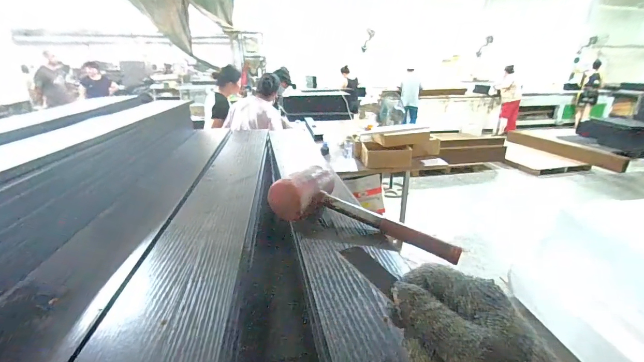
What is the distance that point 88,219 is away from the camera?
19.01 inches

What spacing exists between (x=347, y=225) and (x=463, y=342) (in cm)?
27.1

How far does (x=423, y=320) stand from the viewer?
0.205 meters

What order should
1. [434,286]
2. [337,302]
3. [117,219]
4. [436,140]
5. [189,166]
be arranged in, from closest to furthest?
[434,286], [337,302], [117,219], [189,166], [436,140]

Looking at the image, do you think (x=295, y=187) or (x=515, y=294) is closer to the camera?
(x=295, y=187)

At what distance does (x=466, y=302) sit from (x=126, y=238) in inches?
22.62

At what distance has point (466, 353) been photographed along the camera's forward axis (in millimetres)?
182

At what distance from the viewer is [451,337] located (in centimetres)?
19.0

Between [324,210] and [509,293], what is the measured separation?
2.305 meters

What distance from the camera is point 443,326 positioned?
0.643ft

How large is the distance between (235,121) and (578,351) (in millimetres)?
2675

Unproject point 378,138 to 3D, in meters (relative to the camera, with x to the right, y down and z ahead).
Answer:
(0.425, -0.316, 2.325)

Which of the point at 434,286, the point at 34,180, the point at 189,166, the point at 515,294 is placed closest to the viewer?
the point at 434,286

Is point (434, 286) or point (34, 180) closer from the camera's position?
point (434, 286)

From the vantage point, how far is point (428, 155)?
2.558m

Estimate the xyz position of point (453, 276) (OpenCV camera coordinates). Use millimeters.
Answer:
(95, 69, 223)

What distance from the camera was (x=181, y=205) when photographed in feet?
1.771

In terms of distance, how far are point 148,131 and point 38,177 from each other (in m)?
0.338

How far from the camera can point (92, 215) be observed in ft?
1.626

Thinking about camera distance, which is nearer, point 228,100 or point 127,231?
point 127,231

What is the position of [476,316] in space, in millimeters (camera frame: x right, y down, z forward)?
(100, 88, 201)

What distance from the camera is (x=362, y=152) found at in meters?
2.277
